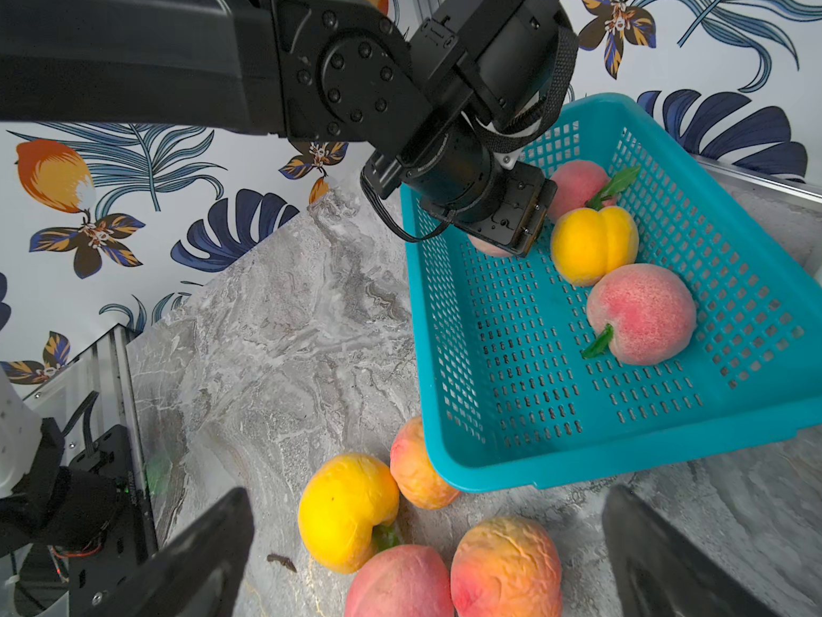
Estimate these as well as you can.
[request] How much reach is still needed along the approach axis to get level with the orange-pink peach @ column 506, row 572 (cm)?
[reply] around 6 centimetres
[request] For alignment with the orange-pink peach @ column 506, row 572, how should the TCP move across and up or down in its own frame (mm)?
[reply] right by 44 millimetres, then down by 145 millimetres
